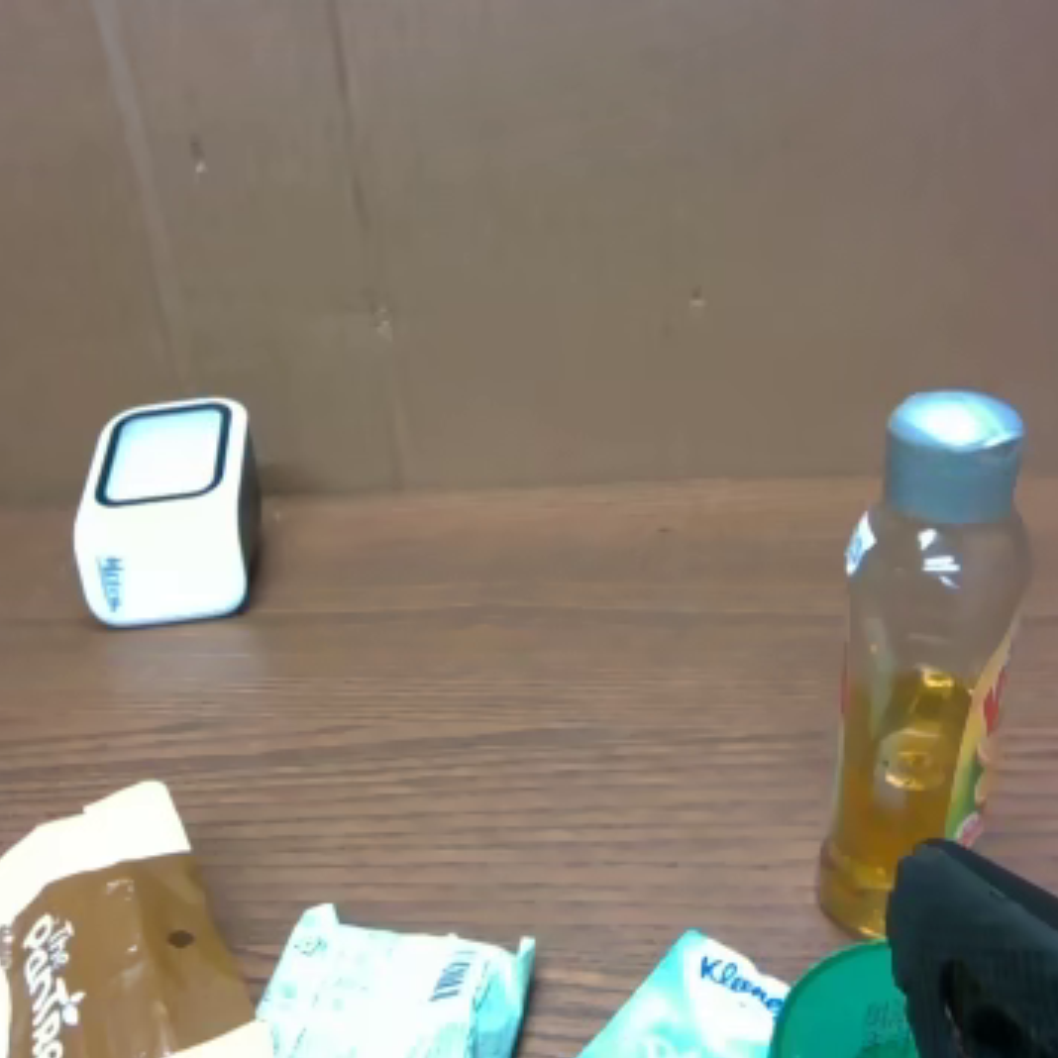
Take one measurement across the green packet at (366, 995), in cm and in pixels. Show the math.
Real size ~ 7.2 cm
Opposite edges: (271, 980), (517, 1021)
Size in pixels = sqrt((517 - 271)**2 + (1021 - 980)**2) = 249 px
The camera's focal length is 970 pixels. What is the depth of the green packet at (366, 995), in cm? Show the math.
Depth = focal length * real size / size in pixels = 970 * 7.2 / 249 = 28.0 cm
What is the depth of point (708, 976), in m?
0.26
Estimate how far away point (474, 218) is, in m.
0.57
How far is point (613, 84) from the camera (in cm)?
52.4
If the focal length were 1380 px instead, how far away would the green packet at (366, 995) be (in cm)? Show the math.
Depth = focal length * real size / size in pixels = 1380 * 7.2 / 249 = 39.9 cm
